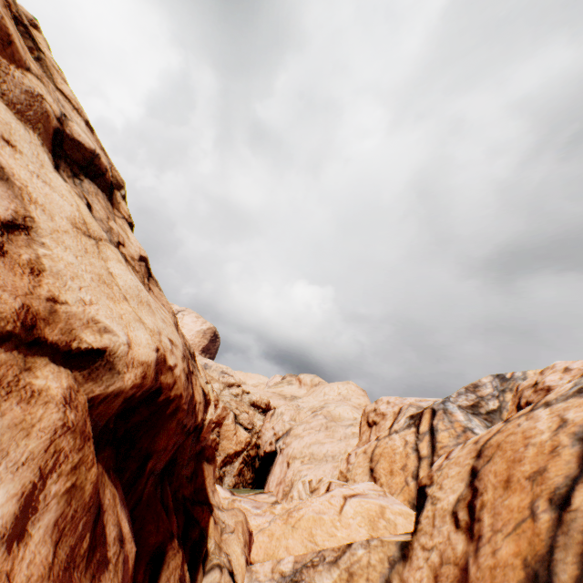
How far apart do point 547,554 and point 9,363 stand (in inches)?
346

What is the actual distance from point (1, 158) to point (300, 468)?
2586 cm

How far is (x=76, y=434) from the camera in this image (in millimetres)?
3682

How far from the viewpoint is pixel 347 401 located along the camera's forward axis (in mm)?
37250

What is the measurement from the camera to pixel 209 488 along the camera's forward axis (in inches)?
572

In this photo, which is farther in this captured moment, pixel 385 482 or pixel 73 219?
pixel 385 482

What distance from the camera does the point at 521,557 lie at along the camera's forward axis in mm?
5680

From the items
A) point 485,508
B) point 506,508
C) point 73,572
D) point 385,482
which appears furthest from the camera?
point 385,482

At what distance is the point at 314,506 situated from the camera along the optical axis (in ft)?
55.8

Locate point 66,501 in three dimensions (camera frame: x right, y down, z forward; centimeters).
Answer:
(-259, 242, 337)

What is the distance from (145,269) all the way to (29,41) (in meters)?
6.75

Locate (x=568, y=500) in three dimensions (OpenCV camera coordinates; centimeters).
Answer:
(522, 393, 548)

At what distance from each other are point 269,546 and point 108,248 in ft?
56.1

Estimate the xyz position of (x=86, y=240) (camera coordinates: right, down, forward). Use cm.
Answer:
(-410, -103, 582)

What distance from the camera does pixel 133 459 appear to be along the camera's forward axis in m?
6.19

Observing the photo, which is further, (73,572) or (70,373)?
(70,373)

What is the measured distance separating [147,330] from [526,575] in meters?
8.66

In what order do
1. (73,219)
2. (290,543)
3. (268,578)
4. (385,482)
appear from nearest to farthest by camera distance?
1. (73,219)
2. (268,578)
3. (290,543)
4. (385,482)

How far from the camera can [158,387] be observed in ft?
20.0

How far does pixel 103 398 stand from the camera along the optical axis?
4559 mm

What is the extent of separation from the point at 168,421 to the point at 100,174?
7355mm

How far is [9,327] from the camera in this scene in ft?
10.7
